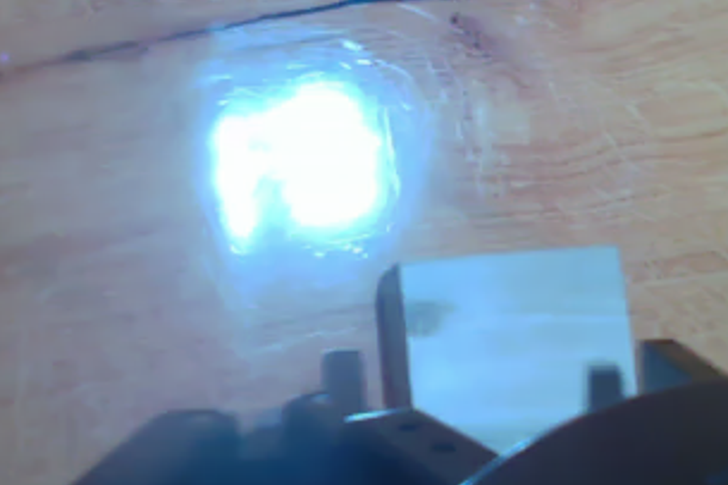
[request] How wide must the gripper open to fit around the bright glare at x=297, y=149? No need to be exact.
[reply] 2 inches
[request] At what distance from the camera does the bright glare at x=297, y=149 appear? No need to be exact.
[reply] 12 inches
